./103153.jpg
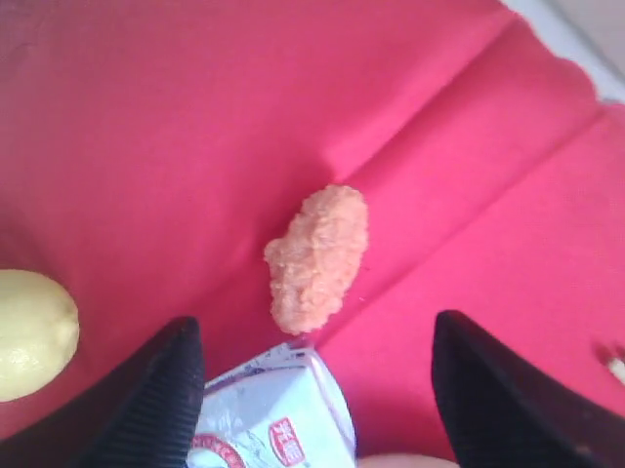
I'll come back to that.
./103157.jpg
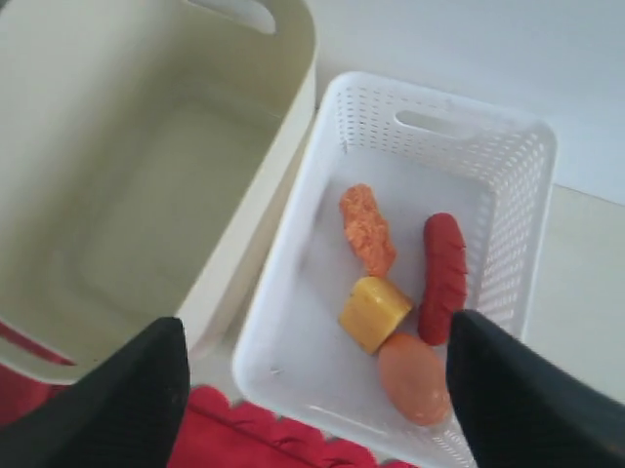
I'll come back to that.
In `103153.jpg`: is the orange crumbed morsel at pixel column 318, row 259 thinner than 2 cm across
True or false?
false
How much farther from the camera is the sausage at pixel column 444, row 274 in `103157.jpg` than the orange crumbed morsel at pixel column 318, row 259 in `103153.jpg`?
12 cm
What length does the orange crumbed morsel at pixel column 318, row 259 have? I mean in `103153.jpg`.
about 7 cm
